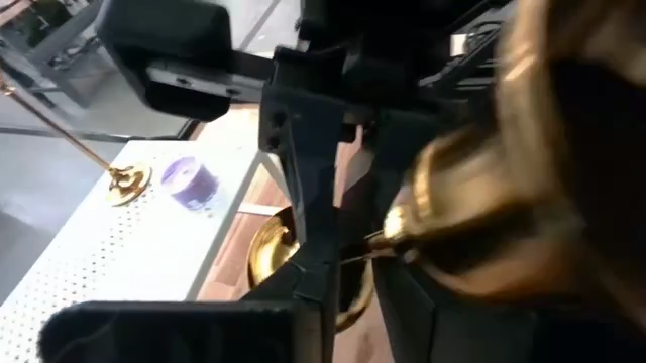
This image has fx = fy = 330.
Prompt: the spot at (272,65) vs the spot at (159,127), which is further away
Response: The spot at (159,127)

Prompt: Compute the depth of the spot at (117,238) in camera coordinates. (in centimeters) Roughly is fine.
Response: About 36 cm

Prompt: Which is further off, the spot at (232,275) or the spot at (423,115)?
Response: The spot at (232,275)

Prompt: Pick the nearer of the spot at (412,288) and the spot at (302,49).
Response: The spot at (412,288)

